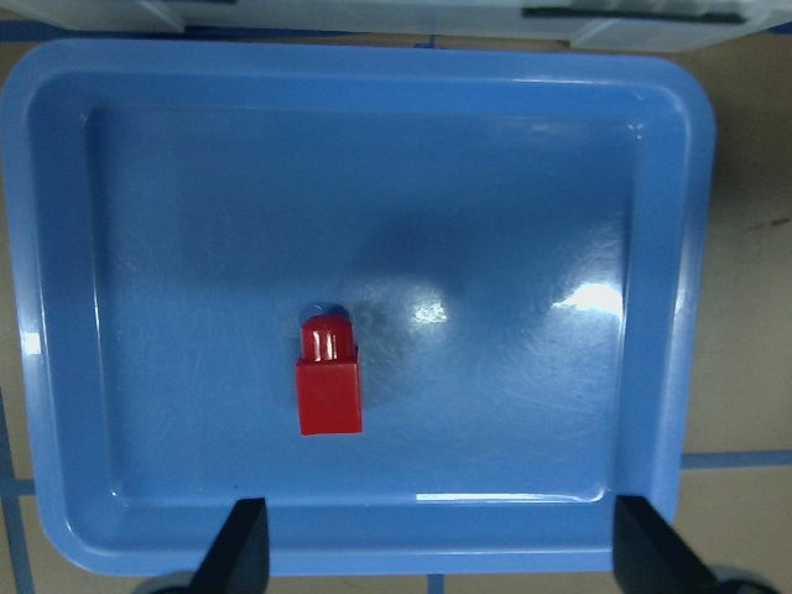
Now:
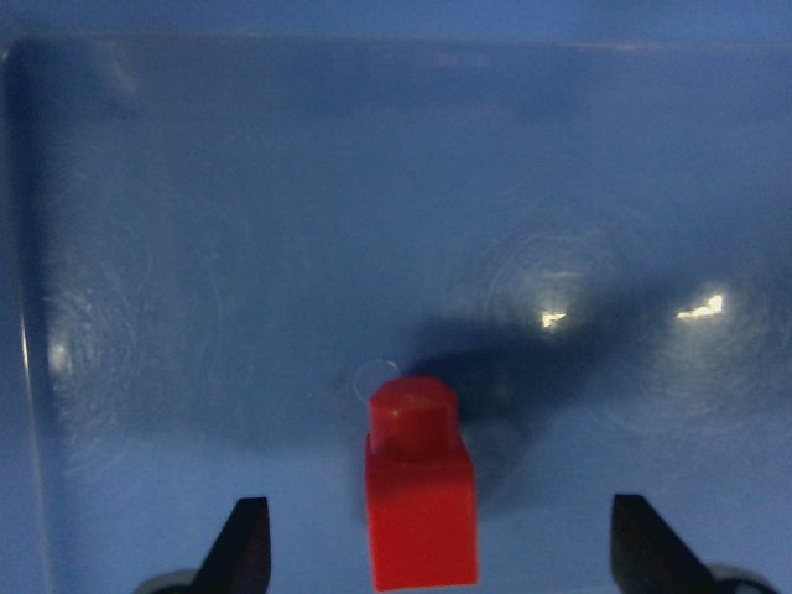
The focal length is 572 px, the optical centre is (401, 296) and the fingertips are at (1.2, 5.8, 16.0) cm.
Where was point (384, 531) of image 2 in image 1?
[306, 397]
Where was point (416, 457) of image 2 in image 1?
[327, 358]
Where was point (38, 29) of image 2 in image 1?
[106, 102]
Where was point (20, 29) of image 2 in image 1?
[96, 103]
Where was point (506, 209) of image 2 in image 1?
[388, 211]
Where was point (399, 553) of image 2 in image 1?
[315, 412]
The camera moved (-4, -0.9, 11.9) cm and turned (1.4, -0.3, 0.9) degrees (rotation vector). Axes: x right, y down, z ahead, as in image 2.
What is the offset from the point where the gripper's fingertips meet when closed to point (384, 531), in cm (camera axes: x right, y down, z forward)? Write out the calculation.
In image 1: (306, 397)
Lens distortion: small
With the camera's turn undone = (306, 397) rotated by (-1.4, 0.3, -0.9) degrees = (310, 413)
Parallax in y = 413 − 531 = -118 px
Pixels from centre = 413 − 296 = 117 px
Depth = (focal length × move down − pixels from centre × move ahead) / parallax = (572 × (-0.9) − 117 × 11.9) / (-118) = (-514.8 − 1392.3) / (-118) = -1907.1 / (-118) = 16.2 cm
Right of the camera = (x − centre x) × depth / focal length = (384 − 401) × 16.2 / 572 = -0.5 cm
Down from the camera = (y − centre y) × depth / focal length = (531 − 296) × 16.2 / 572 = 6.7 cm
Offset = (right, down, depth) − fingertips = (-0.5, 6.7, 16.2) − (1.2, 5.8, 16.0) = (-1.7, 0.9, 0.2) cm
Between the fingers? yes
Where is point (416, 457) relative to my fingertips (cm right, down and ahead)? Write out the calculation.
In image 1: (327, 358)
Lens distortion: small
With the camera's turn undone = (327, 358) rotated by (-1.4, 0.3, -0.9) degrees = (331, 373)
Parallax in x = 331 − 416 = -85 px
Pixels from centre = 331 − 401 = -70 px
Depth = (focal length × move right − pixels from centre × move ahead) / parallax = (572 × (-4) − (-70) × 11.9) / (-85) = (-2288 − (-833)) / (-85) = -1455 / (-85) = 17.1 cm
Right of the camera = (x − centre x) × depth / focal length = (416 − 401) × 17.1 / 572 = 0.4 cm
Down from the camera = (y − centre y) × depth / focal length = (457 − 296) × 17.1 / 572 = 4.8 cm
Offset = (right, down, depth) − fingertips = (0.4, 4.8, 17.1) − (1.2, 5.8, 16.0) = (-0.8, -1.0, 1.1) cm
Between the fingers? maybe
